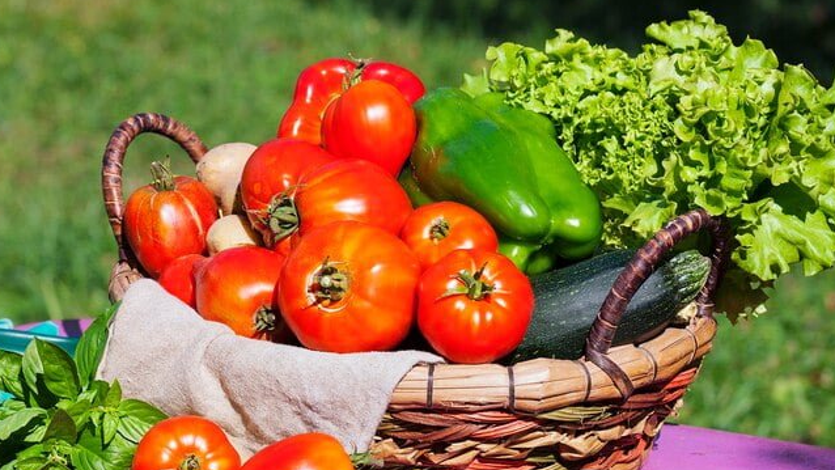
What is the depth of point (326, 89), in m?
2.559
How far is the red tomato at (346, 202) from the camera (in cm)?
219.7
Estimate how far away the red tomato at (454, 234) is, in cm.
215.0
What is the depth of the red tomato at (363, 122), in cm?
231.4
